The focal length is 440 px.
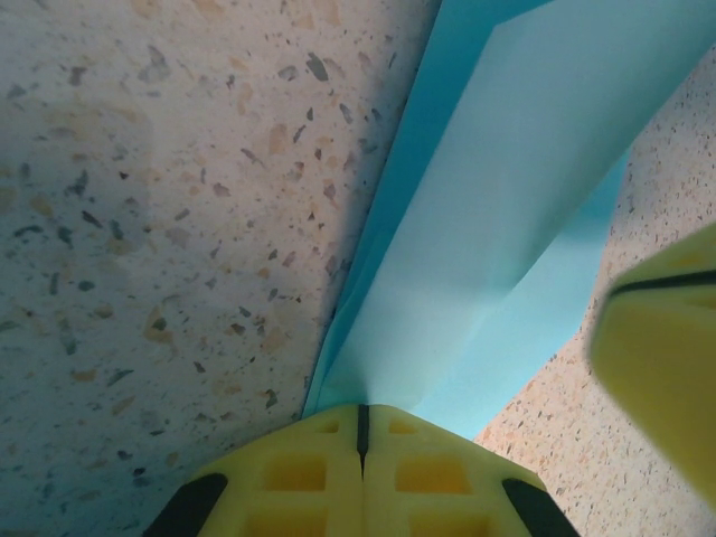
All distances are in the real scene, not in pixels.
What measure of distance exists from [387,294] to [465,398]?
0.139 feet

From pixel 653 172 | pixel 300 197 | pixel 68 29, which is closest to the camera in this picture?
pixel 68 29

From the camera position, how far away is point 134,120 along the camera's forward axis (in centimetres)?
6.2

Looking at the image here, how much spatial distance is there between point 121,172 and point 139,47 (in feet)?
0.06

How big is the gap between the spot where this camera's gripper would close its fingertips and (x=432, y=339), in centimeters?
2.4

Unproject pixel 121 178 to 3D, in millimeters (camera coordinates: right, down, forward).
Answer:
(-34, -13, 62)

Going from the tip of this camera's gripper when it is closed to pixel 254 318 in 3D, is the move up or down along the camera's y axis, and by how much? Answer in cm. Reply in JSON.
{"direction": "up", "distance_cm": 2.5}

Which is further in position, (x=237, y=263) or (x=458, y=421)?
(x=458, y=421)

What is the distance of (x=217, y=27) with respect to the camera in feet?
0.22

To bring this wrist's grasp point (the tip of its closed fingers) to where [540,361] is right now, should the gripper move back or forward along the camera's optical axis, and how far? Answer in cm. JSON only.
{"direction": "forward", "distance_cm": 4.1}

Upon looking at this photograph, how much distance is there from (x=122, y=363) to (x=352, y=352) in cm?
4.2

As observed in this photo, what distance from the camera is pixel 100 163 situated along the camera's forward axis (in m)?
0.06

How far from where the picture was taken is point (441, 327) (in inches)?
3.88

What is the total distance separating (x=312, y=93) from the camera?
77mm

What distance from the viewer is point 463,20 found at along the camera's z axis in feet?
0.29

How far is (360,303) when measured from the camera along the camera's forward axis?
0.09 meters

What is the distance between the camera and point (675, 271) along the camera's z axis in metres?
0.07

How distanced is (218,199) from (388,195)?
34 millimetres

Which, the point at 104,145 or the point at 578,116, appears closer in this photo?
the point at 104,145

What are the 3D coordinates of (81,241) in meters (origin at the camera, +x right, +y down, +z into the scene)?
(-0.039, -0.004, 0.061)

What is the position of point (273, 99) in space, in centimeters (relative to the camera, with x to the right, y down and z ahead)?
(-1.4, -2.8, 7.3)

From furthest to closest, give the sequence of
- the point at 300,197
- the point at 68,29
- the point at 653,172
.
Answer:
1. the point at 653,172
2. the point at 300,197
3. the point at 68,29

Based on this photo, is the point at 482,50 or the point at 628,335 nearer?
the point at 628,335

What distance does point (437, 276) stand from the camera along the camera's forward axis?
3.69 inches

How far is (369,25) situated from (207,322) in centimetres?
6.2

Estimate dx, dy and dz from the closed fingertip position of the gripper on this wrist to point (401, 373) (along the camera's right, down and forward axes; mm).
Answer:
(8, -11, 2)
